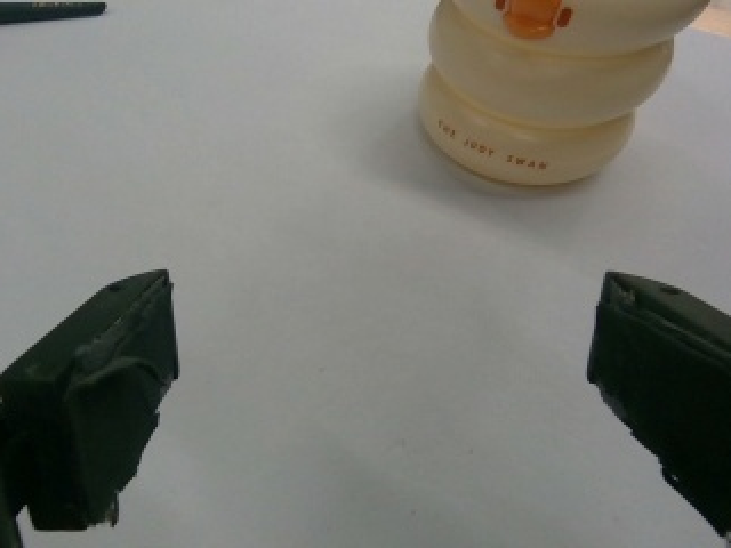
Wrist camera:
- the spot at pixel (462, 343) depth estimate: 188 mm.
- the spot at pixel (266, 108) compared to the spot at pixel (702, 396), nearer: The spot at pixel (702, 396).
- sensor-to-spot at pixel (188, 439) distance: 160 mm.
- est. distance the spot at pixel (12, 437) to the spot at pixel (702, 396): 92 mm.
